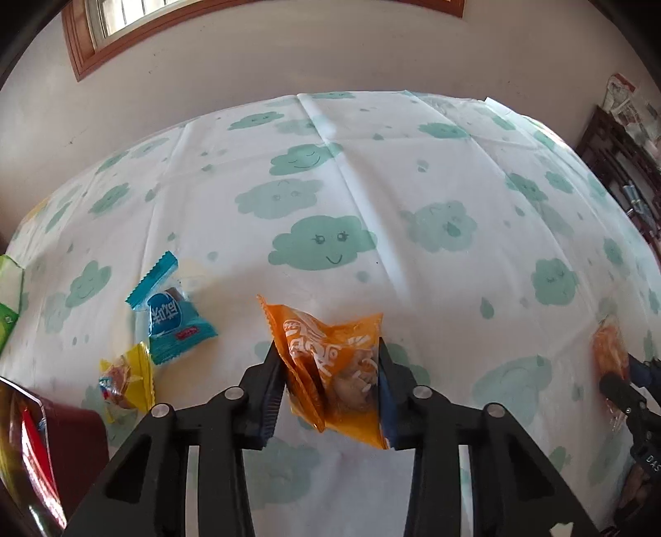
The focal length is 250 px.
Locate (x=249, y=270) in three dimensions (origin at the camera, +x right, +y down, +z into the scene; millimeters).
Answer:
(-49, -6, 152)

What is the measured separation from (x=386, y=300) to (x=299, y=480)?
0.11m

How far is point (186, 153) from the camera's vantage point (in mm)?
228

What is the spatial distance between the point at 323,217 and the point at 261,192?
2.29 inches

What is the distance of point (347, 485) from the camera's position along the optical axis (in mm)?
94

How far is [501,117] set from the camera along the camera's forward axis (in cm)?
30.9

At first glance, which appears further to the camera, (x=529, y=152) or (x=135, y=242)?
(x=529, y=152)

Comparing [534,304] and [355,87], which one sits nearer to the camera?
[534,304]

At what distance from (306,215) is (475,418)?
15.6 centimetres

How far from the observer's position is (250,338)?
0.13 m

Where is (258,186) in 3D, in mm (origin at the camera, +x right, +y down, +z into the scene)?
(-57, -76, 191)

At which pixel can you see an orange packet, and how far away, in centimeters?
[333,374], 9.2 centimeters

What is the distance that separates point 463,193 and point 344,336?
17.0 cm

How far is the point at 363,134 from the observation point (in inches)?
9.13

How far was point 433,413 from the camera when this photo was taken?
6.6 cm

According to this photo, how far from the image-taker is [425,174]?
0.654 ft

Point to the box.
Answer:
(62, 438)

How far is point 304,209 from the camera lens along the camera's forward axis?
17.7 cm
